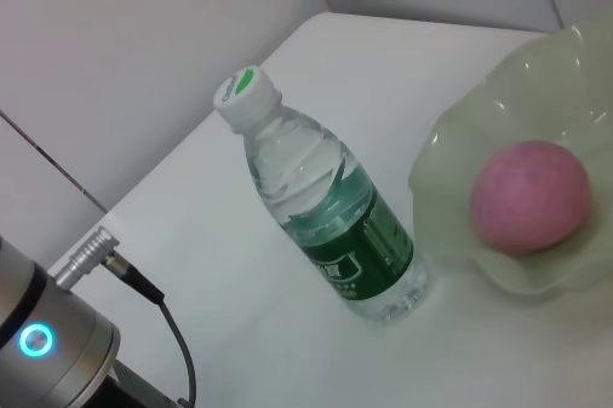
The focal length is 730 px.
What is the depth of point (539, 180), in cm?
39.6
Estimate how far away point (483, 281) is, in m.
0.45
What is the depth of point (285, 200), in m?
0.40
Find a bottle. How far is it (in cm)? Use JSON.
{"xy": [313, 184], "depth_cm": 39.8}
